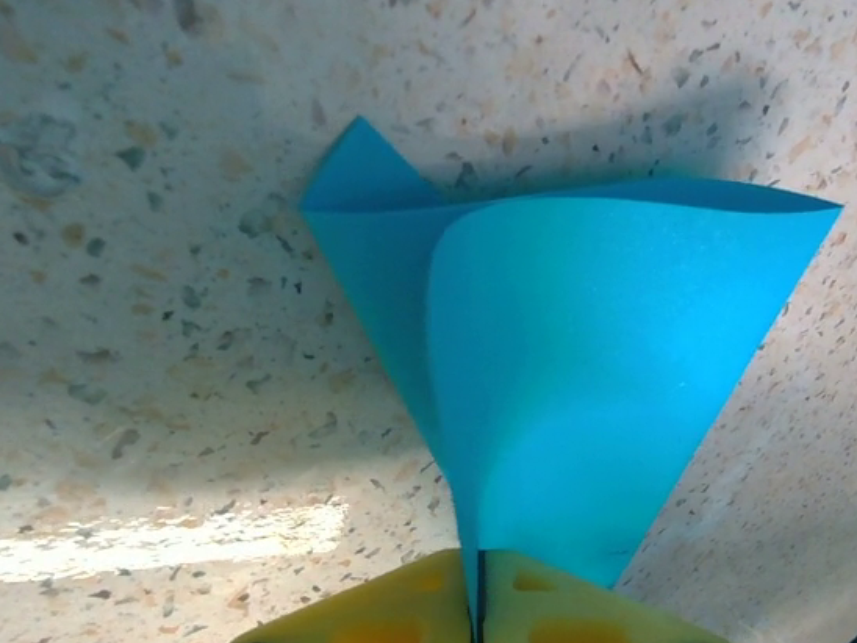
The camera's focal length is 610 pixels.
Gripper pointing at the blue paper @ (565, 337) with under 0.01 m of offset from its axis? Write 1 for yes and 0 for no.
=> 0
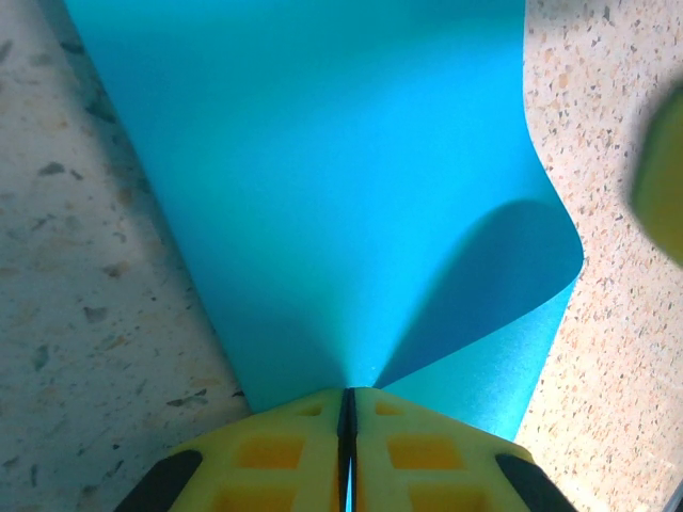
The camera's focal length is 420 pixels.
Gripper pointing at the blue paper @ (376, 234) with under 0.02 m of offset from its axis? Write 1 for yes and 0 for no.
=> 0
